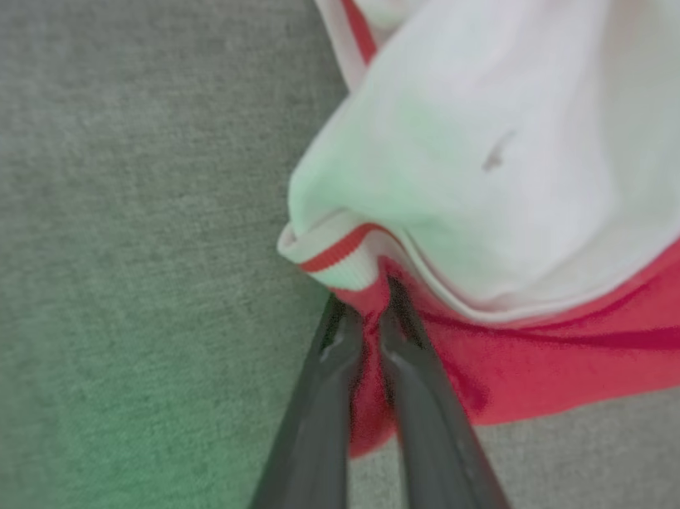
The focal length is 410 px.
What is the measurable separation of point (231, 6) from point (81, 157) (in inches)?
1.69

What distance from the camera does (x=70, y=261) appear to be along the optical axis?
0.09 metres

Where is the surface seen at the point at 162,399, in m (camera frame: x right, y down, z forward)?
(-0.038, 0.031, 0.092)

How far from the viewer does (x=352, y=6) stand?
77 millimetres

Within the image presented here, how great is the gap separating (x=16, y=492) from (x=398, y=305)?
3.66 inches

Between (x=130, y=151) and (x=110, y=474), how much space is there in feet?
0.23

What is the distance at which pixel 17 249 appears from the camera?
8.5 cm

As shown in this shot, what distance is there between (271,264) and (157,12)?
0.06 meters

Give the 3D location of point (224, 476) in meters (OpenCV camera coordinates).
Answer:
(-0.026, 0.050, 0.097)

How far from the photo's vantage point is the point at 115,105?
0.269ft

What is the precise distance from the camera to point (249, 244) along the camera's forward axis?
8.8 cm

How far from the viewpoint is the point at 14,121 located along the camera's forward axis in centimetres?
8.2

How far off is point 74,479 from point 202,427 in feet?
0.10

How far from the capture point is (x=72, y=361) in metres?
0.09

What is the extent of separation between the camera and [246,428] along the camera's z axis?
9.5cm

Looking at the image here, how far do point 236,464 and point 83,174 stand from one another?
7.1 cm

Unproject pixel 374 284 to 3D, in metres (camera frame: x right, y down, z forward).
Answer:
(0.007, 0.006, 0.086)

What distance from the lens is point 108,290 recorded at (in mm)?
88
